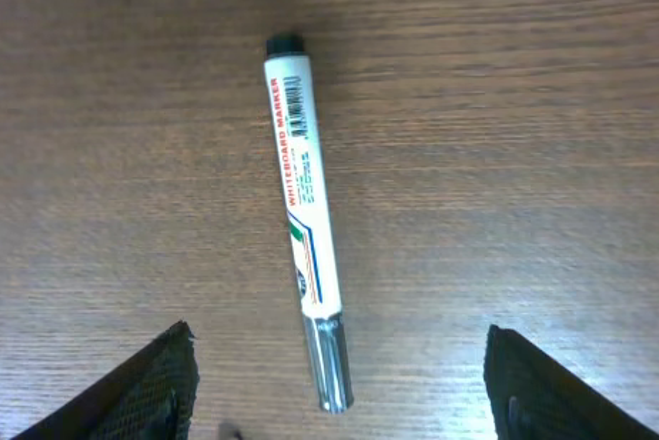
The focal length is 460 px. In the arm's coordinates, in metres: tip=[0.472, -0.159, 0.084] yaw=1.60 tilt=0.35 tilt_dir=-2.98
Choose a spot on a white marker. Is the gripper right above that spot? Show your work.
White marker: pixel (288, 80)
Spot straight below the gripper: (356, 252)
Gap right in the image ≈ -0.022 m
Gap up in the image ≈ 0.064 m
Image right, in the arm's axes = (cos(yaw), sin(yaw)) = (cos(1.60), sin(1.60)) = (-0.029, 1.000)
Image up, in the arm's axes = (-sin(yaw), cos(yaw)) = (-1.000, -0.029)
Move = gap right × image right + gap up × image up = -0.022 × (-0.029, 1.000) + 0.064 × (-1.000, -0.029) = (-0.063, -0.024) m
Goal = tip + move = (0.472, -0.159) + (-0.063, -0.024) = (0.409, -0.183) m
Distance to move = √((-0.063)² + (-0.024)²) = 0.067 m
Lined up (within 0.02 m)? 0.067 ≥ 0.02, so no
